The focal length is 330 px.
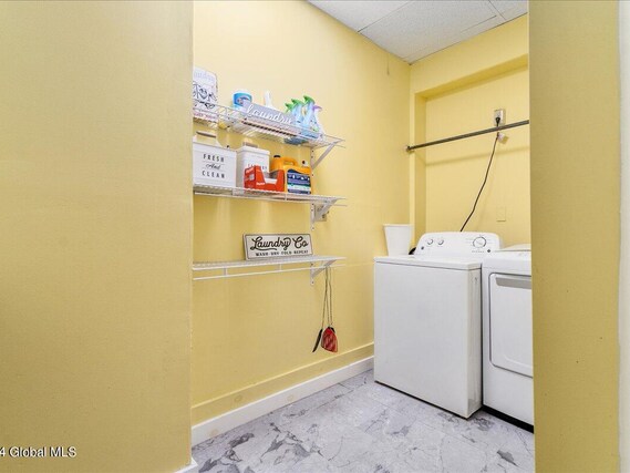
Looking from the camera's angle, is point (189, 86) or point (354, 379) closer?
point (189, 86)

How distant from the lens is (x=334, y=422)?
1.71 m

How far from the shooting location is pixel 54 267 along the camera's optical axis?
96cm

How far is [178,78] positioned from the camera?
1193mm

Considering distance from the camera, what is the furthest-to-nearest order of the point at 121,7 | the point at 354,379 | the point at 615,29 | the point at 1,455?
1. the point at 354,379
2. the point at 121,7
3. the point at 1,455
4. the point at 615,29

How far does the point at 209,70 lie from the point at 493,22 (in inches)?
76.2

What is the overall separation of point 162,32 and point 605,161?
132cm

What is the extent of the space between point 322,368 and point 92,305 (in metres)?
1.47

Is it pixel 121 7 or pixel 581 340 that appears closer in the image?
pixel 581 340

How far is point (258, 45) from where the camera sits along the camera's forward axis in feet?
5.94

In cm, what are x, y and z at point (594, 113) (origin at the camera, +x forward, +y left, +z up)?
(41, -36, 16)

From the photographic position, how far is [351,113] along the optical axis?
2.30m

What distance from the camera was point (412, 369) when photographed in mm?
1966

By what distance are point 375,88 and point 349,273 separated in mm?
1405

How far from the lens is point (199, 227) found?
1.60m

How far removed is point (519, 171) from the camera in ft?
7.41

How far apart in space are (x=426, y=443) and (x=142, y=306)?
4.58ft

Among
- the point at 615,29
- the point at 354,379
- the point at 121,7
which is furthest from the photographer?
the point at 354,379

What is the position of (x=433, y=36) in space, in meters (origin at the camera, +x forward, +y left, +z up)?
(2.36, -0.86, 1.45)

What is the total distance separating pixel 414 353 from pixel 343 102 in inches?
66.8

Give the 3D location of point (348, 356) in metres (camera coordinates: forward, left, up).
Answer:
(2.26, -0.23, -0.83)

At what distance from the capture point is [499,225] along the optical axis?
2.37 meters
